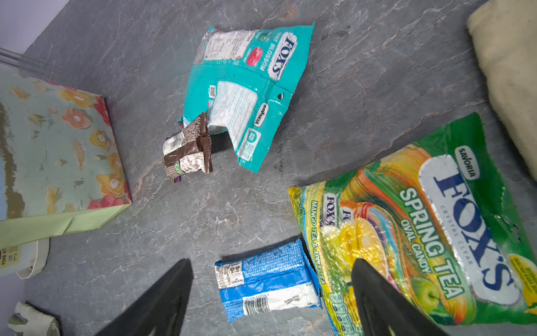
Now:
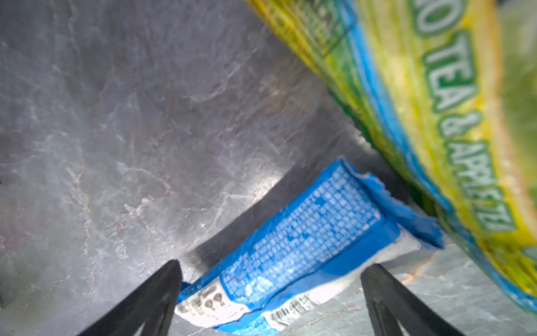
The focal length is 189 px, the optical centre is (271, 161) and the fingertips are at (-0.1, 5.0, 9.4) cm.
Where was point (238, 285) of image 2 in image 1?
[248, 265]
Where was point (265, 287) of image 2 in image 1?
[258, 270]
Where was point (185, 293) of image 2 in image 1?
[222, 263]
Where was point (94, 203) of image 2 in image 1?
[206, 209]
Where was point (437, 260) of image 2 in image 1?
[323, 320]
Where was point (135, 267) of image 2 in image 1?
[195, 245]
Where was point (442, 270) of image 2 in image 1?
[325, 328]
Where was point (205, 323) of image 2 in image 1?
[221, 281]
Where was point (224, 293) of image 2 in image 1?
[241, 266]
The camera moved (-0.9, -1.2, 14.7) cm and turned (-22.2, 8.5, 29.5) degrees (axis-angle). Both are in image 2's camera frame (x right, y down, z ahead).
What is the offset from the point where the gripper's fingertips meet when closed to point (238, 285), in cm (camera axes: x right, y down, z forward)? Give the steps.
Same point in image 1: (248, 265)
Lens distortion: small
Corrected for the turn = (248, 265) rotated by (22.2, -8.5, -29.5) degrees = (256, 191)
Parallax in y = 191 - 285 = -94 px
Pixels from centre = 191 - 161 = 30 px
Depth = (focal length * move down - pixels from centre * move ahead) / parallax = (189 * (-1.2) - 30 * 14.7) / (-94) = (-226.8 - 441) / (-94) = -667.8 / (-94) = 7.1 cm
Right of the camera ~ -1.2 cm
Down from the camera ~ 4.4 cm
From the fingertips = (right, down, depth) - fingertips = (-1.2, 4.4, 7.1) - (-0.1, 5.0, 9.4) = (-1.1, -0.6, -2.3) cm
Between the fingers? maybe
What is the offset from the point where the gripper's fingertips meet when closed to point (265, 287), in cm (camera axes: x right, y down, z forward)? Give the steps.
Same point in image 1: (258, 270)
Lens distortion: small
Corrected for the turn = (258, 270) rotated by (22.2, -8.5, -29.5) degrees = (265, 190)
Parallax in y = 190 - 287 = -97 px
Pixels from centre = 190 - 161 = 29 px
Depth = (focal length * move down - pixels from centre * move ahead) / parallax = (189 * (-1.2) - 29 * 14.7) / (-97) = (-226.8 - 426.3) / (-97) = -653.1 / (-97) = 6.7 cm
Right of the camera ~ -0.2 cm
Down from the camera ~ 4.2 cm
From the fingertips = (right, down, depth) - fingertips = (-0.2, 4.2, 6.7) - (-0.1, 5.0, 9.4) = (-0.1, -0.8, -2.7) cm
Between the fingers? no
